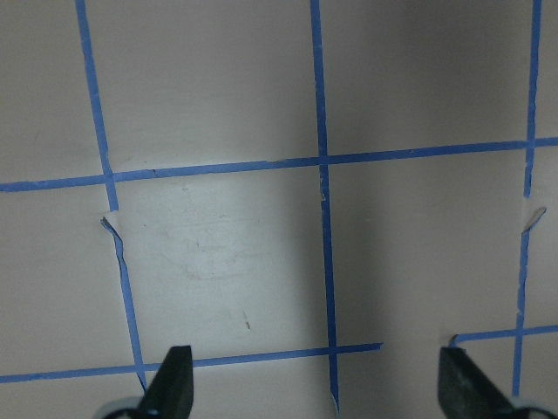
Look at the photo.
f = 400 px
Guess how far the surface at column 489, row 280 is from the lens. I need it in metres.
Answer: 0.504
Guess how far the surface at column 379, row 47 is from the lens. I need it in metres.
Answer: 0.439
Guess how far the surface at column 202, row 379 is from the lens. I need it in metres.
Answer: 0.514
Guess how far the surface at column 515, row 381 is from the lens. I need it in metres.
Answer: 0.537
